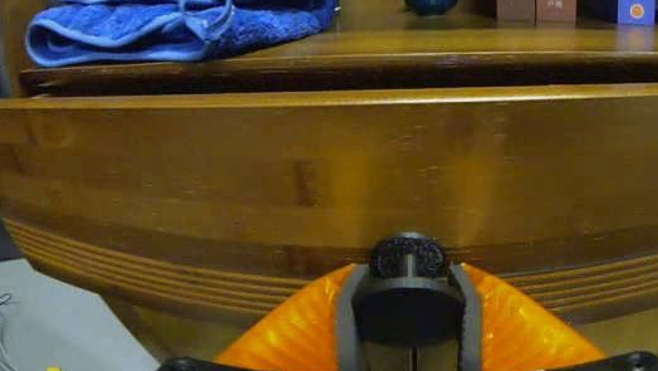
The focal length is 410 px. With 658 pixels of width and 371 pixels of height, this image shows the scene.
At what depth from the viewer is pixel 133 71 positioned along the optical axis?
0.648 ft

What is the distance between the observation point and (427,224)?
149 mm

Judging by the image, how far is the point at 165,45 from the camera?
19.3 centimetres

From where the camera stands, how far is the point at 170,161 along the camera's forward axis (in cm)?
15.6

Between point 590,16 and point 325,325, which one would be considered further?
point 590,16

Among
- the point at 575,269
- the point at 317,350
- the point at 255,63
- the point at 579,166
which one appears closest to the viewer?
the point at 317,350

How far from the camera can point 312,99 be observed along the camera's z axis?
135 mm

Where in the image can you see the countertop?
(479, 45)

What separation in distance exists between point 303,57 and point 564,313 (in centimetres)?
18.2

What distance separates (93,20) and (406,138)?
0.20 meters

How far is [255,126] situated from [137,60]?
0.11 m

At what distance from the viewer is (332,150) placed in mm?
140

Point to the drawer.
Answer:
[403,174]

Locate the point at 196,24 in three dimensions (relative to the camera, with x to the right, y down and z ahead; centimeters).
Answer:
(-6.3, -7.9, 16.7)

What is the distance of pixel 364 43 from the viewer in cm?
20.1

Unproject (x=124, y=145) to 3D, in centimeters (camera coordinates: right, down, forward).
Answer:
(-8.6, -1.4, 15.7)

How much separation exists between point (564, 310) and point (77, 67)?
306mm

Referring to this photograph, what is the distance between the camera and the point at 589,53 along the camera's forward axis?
14.3 cm

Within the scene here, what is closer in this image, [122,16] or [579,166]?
[579,166]
